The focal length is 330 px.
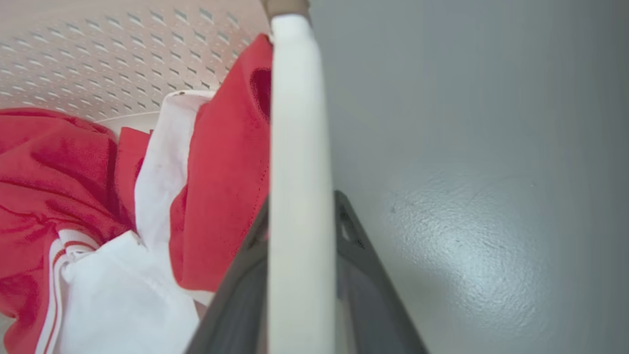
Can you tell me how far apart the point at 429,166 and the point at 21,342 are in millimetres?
278

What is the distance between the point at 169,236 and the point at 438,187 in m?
0.193

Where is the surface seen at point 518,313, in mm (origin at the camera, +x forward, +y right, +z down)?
(229, 138, 93)

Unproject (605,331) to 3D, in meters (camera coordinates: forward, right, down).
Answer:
(0.216, 0.186, 0.099)

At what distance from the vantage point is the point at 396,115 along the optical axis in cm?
27.1

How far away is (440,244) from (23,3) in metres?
0.289

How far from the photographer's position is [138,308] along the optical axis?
0.522 feet

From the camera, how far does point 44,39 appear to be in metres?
0.165

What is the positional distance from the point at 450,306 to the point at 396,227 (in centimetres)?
6.5

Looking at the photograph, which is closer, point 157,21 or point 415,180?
point 157,21

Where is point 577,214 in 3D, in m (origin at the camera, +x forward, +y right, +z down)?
(0.231, 0.178, 0.026)

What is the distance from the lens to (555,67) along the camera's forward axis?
9.95 inches

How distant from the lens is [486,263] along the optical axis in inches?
9.46

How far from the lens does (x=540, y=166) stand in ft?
0.798

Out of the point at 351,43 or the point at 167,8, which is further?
the point at 351,43

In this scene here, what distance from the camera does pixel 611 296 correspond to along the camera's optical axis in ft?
0.712

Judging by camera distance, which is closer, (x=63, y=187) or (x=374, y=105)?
(x=63, y=187)

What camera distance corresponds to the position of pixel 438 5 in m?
0.281

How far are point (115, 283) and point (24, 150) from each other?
8.9 centimetres

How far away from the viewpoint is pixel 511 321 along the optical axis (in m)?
0.229

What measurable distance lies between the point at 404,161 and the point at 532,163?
0.290 feet
